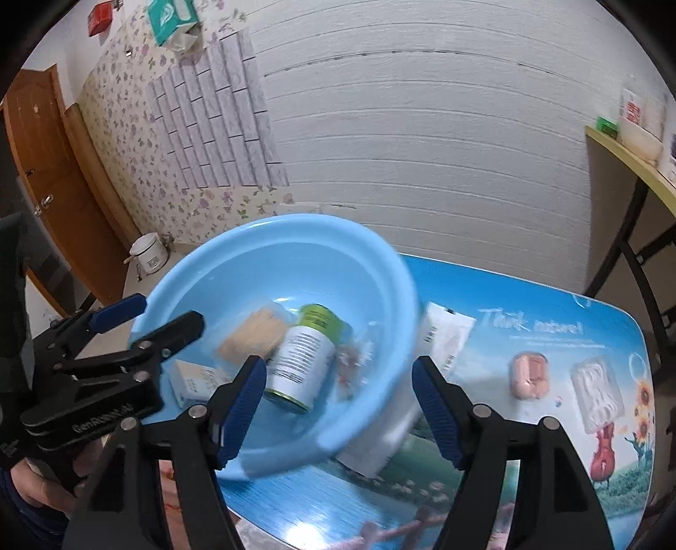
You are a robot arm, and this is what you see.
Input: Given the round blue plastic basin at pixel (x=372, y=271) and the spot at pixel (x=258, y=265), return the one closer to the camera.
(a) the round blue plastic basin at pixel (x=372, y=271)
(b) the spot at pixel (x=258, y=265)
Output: a
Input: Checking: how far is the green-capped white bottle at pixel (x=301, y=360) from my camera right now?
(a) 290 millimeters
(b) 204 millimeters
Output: b
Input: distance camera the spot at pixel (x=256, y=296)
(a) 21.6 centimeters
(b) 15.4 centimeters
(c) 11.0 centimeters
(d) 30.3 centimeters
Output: d
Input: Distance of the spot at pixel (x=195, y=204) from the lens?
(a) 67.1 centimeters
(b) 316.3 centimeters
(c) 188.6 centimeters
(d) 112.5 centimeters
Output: d
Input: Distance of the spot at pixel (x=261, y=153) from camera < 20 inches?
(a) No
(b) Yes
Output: a
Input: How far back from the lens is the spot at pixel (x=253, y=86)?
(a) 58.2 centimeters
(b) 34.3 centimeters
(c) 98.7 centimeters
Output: a
